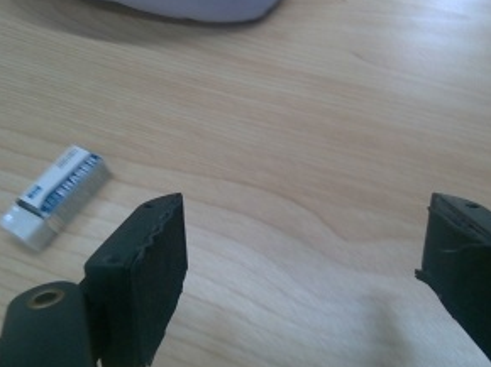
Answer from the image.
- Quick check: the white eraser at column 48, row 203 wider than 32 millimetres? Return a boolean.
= False
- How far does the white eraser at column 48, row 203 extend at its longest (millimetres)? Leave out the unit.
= 42
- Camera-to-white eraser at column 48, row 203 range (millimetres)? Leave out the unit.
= 142
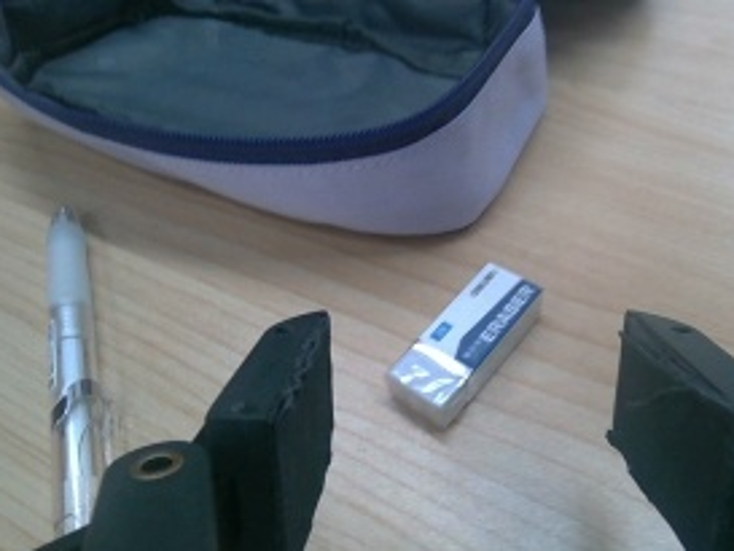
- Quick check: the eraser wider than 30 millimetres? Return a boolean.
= False
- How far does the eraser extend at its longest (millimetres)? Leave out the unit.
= 45
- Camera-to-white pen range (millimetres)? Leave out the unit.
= 148
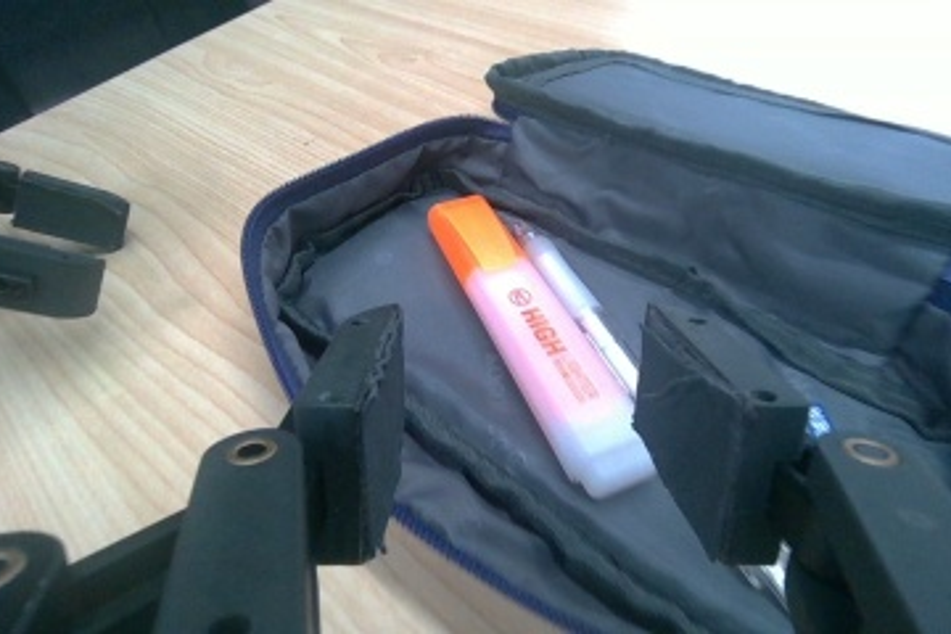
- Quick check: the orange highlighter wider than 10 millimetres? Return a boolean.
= True
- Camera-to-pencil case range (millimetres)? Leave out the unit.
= 177
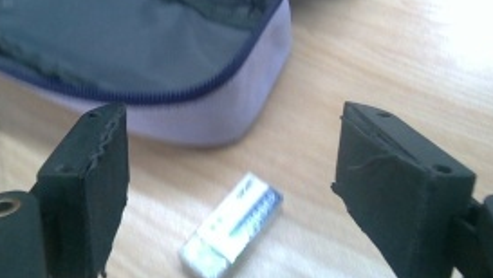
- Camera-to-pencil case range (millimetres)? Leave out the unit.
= 251
